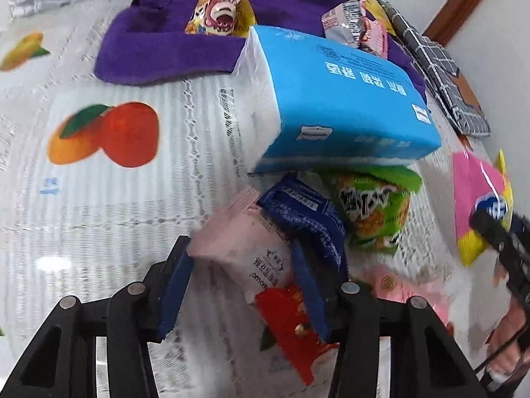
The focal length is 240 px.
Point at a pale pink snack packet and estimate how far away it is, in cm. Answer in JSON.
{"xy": [239, 238], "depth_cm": 11.0}
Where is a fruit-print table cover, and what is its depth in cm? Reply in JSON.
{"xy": [39, 218], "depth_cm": 10.6}
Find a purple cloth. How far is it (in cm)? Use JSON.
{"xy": [145, 44], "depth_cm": 13.6}
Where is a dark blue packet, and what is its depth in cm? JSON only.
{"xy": [290, 202], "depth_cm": 12.2}
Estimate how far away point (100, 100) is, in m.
0.148
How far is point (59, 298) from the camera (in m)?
0.092
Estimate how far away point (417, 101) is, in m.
0.150
